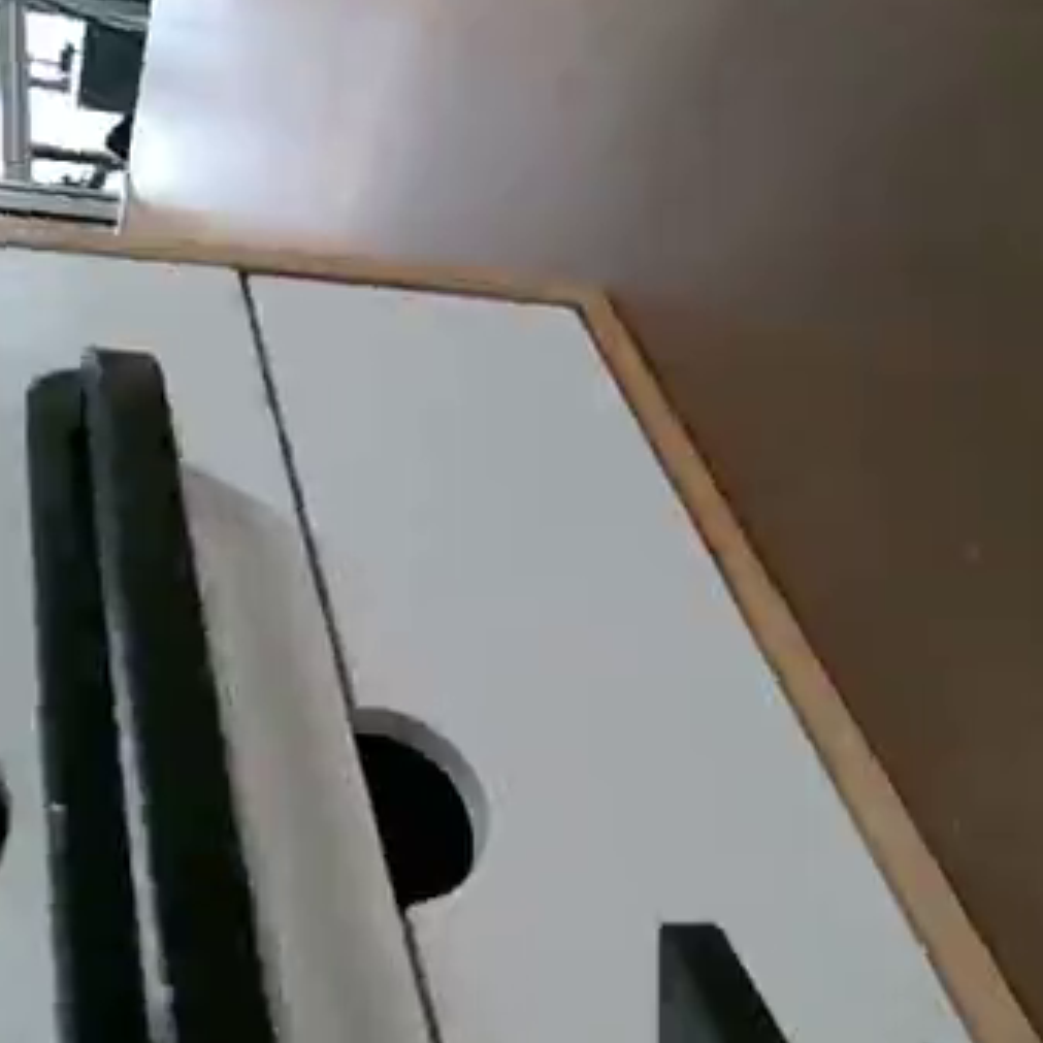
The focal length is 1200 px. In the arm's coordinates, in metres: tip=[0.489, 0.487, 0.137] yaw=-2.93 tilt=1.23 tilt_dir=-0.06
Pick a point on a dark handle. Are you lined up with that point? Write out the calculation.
Dark handle: pixel (140, 787)
Spot straight below the gripper: (316, 932)
Gap right in the image ≈ -0.014 m
Gap up in the image ≈ 0.017 m
Image right, in the arm's axes = (cos(yaw), sin(yaw)) = (cos(-2.93), sin(-2.93)) = (-0.978, -0.210)
Image up, in the arm's axes = (-sin(yaw), cos(yaw)) = (0.210, -0.978)
Move = gap right * image right + gap up * image up = -0.014 * (-0.978, -0.210) + 0.017 * (0.210, -0.978) = (0.017, -0.014) m
New position = tip + move = (0.489, 0.487) + (0.017, -0.014) = (0.506, 0.473) m
Length of the move = sqrt(0.017^2 + (-0.014)^2) = 0.022 m
Lined up (within 0.02 m)? 0.022 >= 0.02, so no
